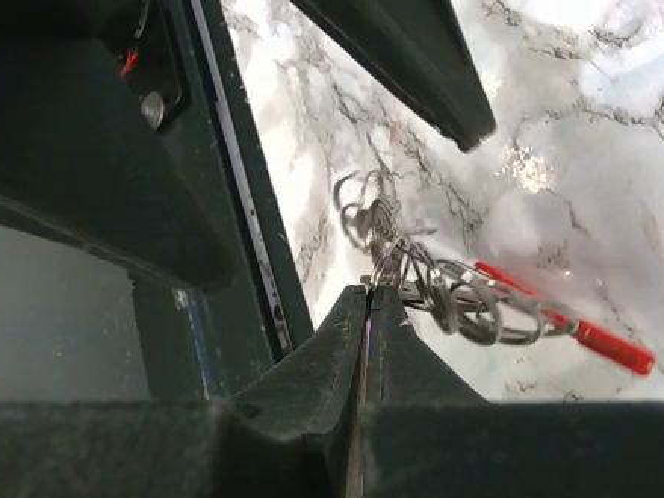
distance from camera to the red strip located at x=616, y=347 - 22.5 centimeters
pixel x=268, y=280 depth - 37.1 centimeters
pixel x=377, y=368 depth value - 9.2 centimeters
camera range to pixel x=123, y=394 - 45.8 centimeters
